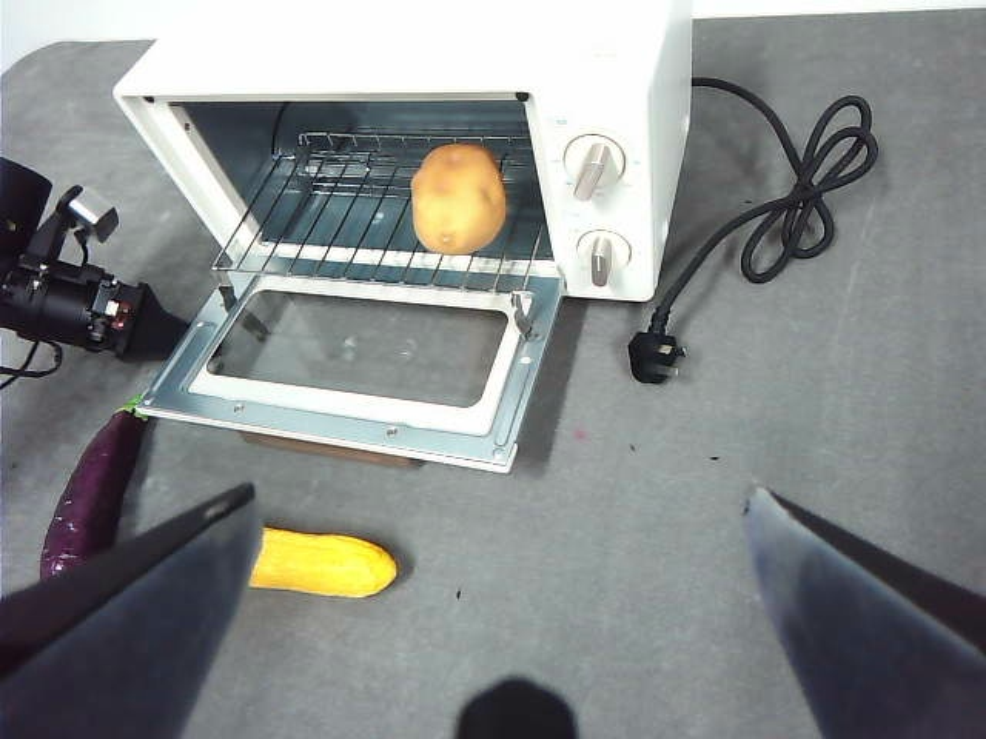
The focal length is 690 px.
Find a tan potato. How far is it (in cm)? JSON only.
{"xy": [458, 199], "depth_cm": 44.5}
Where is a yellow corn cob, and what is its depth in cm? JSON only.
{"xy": [319, 562], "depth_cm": 42.4}
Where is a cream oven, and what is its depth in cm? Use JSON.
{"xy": [617, 60], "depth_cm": 37.9}
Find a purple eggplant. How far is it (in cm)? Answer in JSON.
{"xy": [93, 494], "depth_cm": 48.6}
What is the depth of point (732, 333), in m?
0.508
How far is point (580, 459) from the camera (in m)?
0.471
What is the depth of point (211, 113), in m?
0.508
